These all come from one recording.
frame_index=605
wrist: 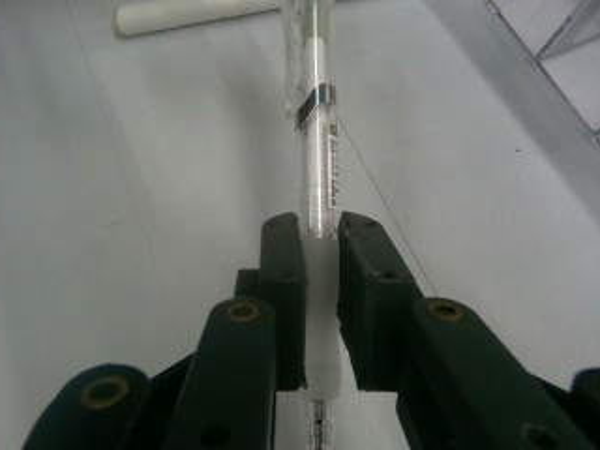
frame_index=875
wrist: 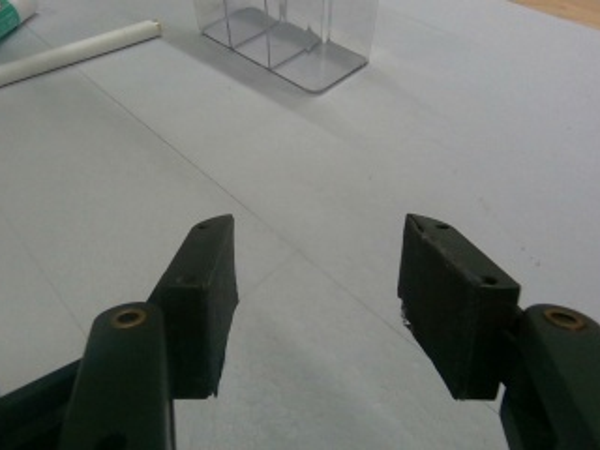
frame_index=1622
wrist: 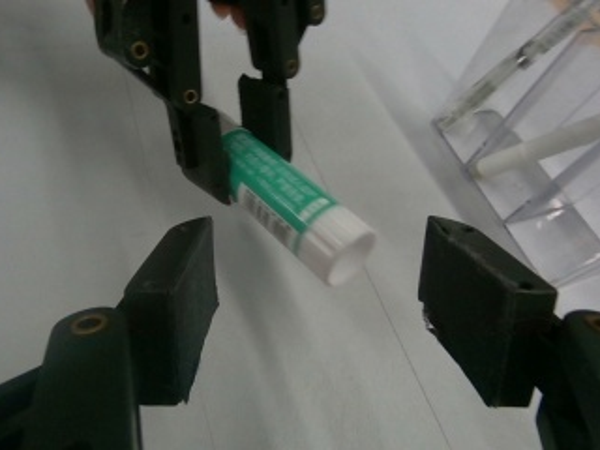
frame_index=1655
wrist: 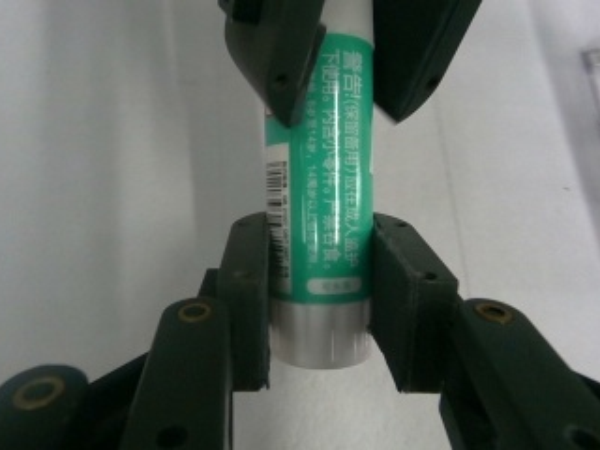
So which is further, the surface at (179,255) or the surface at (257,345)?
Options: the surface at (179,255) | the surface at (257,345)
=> the surface at (179,255)
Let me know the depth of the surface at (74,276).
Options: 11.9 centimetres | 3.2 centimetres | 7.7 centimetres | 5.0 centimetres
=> 11.9 centimetres
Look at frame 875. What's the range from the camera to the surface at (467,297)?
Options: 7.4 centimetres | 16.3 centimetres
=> 7.4 centimetres
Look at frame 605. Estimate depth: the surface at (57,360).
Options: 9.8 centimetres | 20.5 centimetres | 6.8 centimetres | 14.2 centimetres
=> 14.2 centimetres
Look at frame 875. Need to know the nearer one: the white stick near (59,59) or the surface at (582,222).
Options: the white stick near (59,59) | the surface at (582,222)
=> the surface at (582,222)
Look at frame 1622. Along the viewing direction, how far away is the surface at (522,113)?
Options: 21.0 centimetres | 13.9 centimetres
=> 21.0 centimetres
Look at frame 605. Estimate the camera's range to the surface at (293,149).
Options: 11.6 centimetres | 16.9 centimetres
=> 16.9 centimetres
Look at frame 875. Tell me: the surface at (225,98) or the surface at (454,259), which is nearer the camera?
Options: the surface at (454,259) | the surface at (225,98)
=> the surface at (454,259)
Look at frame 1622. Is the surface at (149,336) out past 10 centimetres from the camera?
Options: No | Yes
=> No
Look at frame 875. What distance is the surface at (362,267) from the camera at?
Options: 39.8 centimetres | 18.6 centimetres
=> 18.6 centimetres
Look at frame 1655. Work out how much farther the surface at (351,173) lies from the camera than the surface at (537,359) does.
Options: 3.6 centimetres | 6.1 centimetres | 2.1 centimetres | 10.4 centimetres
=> 2.1 centimetres
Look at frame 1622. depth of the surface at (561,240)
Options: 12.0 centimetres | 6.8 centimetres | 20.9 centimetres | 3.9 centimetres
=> 20.9 centimetres
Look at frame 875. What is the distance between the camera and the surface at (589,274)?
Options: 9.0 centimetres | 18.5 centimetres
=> 18.5 centimetres
